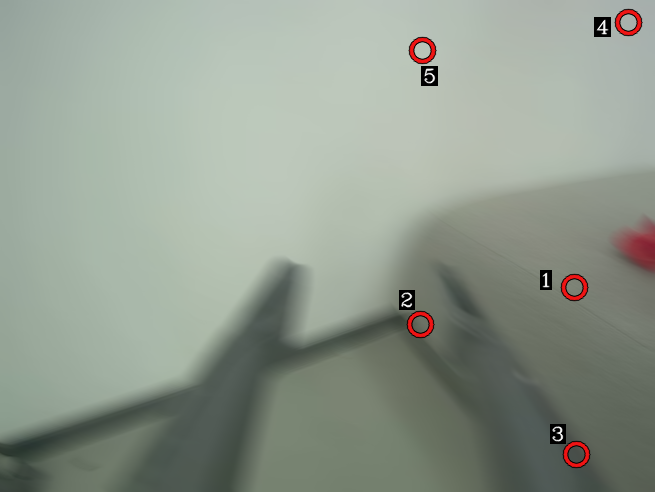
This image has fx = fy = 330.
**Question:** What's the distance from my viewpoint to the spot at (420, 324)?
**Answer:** Approximately 0.604 m.

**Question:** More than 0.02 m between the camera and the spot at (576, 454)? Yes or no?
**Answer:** yes

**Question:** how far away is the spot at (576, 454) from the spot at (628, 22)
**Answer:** Best guess: 0.970 m.

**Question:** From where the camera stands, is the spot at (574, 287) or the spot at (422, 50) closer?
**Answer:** The spot at (574, 287), I think.

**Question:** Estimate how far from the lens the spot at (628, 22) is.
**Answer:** 0.621 m, roughly.

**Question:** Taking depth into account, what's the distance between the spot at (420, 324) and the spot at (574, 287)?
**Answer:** ~0.284 m

